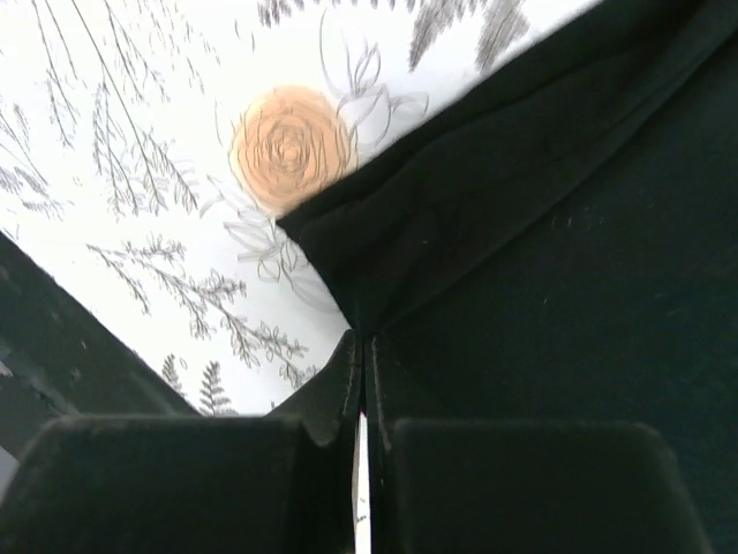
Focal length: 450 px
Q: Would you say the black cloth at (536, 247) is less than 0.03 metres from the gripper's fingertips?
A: No
